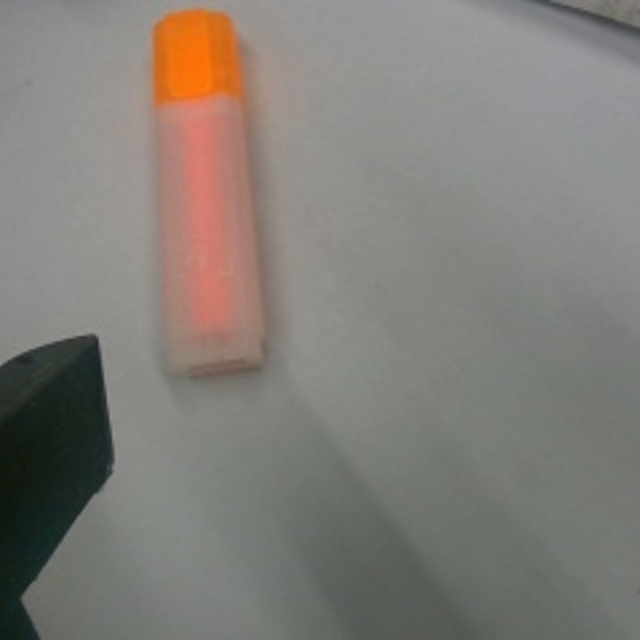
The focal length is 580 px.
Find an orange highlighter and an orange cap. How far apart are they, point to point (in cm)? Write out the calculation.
Orange highlighter: pixel (206, 225), depth ≈ 15.7 cm
Orange cap: pixel (196, 38), depth ≈ 17.6 cm
Gap across the image ≈ 6.1 cm
Depth gap = 17.6 − 15.7 = 1.9 cm
Total distance = √(gap across the image² + depth gap²) = √(6.1² + 1.9²) = 6.4 cm
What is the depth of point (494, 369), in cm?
15.2
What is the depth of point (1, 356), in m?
0.163
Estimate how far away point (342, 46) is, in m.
0.192
